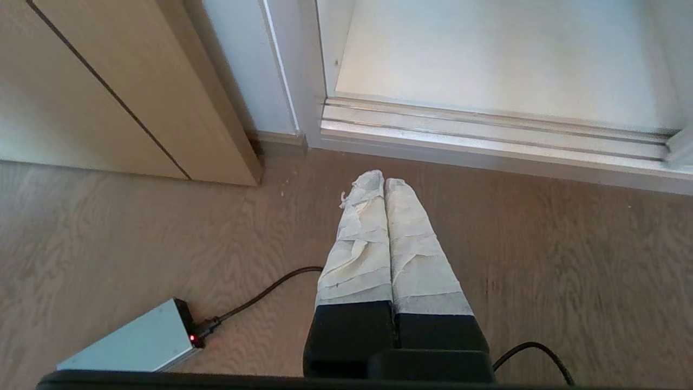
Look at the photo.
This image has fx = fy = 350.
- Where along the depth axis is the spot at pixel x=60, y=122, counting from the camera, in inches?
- 23.9 inches
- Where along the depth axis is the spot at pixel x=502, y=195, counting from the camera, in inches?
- 30.7 inches
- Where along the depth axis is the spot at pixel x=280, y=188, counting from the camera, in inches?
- 31.2 inches
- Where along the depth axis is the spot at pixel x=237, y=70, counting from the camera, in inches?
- 23.7 inches
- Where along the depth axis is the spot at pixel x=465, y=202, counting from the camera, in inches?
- 30.5 inches
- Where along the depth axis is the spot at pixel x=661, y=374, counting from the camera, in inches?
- 24.9 inches
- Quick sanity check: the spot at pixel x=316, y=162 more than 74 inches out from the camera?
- no
